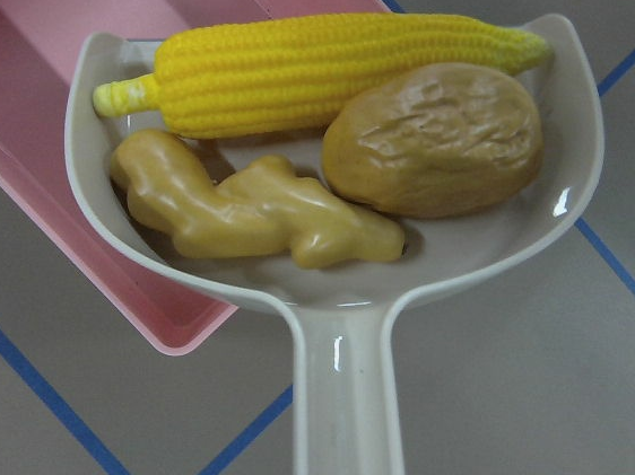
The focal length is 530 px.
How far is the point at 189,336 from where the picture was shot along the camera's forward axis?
0.977 ft

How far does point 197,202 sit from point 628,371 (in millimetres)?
414

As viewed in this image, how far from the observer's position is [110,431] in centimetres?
34.9

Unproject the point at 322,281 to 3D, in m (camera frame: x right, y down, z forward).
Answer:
(0.002, 0.018, 0.212)

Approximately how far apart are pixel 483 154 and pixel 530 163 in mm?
21

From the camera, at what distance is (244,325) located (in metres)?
0.38

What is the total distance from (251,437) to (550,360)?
24.8 cm

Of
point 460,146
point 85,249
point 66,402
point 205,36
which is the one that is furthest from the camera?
point 66,402

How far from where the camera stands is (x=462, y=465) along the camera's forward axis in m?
0.40

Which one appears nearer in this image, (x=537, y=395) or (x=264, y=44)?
(x=264, y=44)

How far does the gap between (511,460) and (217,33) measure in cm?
37.5

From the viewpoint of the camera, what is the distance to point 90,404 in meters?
0.35

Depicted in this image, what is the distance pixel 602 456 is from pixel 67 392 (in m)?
0.41

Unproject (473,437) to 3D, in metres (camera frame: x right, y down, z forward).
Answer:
(0.120, 0.154, 0.404)

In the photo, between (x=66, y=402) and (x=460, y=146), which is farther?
(x=66, y=402)

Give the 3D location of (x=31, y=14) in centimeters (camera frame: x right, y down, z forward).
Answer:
(-20.9, -16.3, 38.1)

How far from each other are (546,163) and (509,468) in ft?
0.94

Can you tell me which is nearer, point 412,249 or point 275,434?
point 412,249

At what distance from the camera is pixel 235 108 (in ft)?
0.68

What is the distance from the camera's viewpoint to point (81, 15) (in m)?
0.39

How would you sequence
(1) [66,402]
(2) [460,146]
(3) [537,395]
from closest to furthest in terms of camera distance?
(2) [460,146], (1) [66,402], (3) [537,395]

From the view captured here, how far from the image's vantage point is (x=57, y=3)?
387 mm

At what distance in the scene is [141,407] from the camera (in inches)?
13.99
